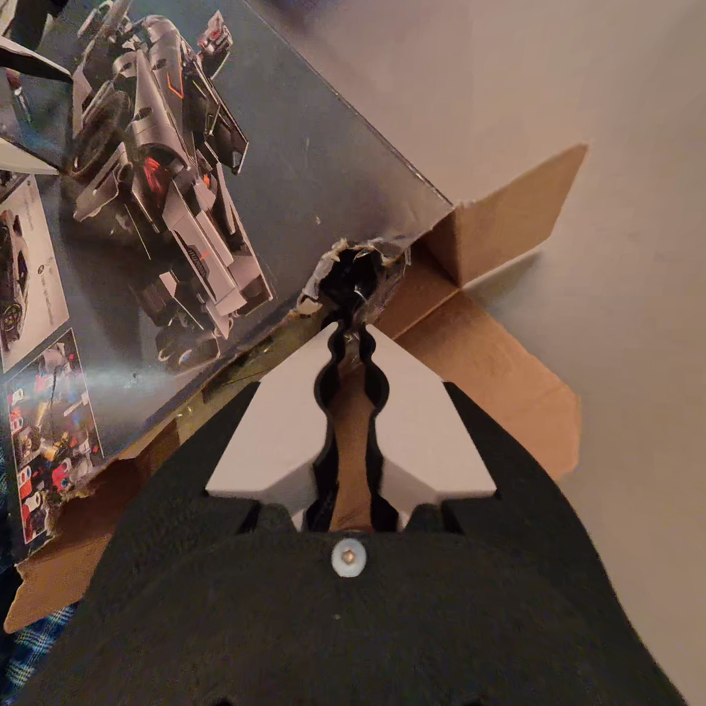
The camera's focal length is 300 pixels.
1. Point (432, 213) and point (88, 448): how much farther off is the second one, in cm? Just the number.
5.2
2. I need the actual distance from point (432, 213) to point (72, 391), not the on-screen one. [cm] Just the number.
20.4
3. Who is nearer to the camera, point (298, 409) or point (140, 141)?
point (298, 409)
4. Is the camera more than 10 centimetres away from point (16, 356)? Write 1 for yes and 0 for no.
1
